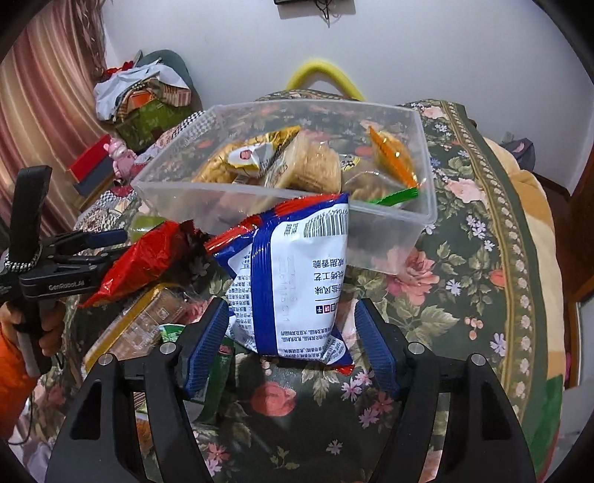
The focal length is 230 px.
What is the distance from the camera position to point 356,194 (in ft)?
0.513

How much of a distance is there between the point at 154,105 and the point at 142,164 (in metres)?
0.674

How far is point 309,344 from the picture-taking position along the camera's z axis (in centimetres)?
10.5

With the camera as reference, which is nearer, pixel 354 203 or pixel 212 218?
pixel 354 203

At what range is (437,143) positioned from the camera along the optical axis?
0.944 ft

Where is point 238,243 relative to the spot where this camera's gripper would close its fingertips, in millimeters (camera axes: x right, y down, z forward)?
(-32, -39, 3)

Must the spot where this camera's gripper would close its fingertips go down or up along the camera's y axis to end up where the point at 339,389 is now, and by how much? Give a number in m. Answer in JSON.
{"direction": "down", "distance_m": 0.052}

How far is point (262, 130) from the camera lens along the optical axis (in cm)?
26.7

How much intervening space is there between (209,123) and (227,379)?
28.3 centimetres

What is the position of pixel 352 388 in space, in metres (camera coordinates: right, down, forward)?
(0.038, 0.088, 0.119)

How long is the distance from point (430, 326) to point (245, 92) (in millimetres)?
1607

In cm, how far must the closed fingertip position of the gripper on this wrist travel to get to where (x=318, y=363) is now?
4.1

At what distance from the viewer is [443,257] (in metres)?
0.163

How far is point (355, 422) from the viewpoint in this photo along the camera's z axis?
0.106 metres

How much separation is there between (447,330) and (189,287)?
0.645ft

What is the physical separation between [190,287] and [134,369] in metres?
0.113

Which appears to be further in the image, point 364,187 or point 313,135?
point 313,135

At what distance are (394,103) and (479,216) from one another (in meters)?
1.255

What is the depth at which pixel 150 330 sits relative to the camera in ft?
0.445

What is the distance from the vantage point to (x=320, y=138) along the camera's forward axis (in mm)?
256

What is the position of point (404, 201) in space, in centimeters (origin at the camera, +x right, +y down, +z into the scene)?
(7.8, -3.1, 14.1)

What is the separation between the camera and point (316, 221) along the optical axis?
11.2 cm

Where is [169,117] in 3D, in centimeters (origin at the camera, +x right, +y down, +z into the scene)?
(-81.4, -87.3, 121.7)

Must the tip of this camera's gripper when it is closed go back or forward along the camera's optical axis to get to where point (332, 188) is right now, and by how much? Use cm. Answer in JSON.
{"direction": "forward", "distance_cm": 2.1}

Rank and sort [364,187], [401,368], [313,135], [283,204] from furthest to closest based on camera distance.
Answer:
[313,135]
[364,187]
[283,204]
[401,368]

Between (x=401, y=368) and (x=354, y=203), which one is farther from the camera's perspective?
(x=354, y=203)

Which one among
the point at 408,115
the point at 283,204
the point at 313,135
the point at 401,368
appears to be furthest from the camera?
the point at 313,135
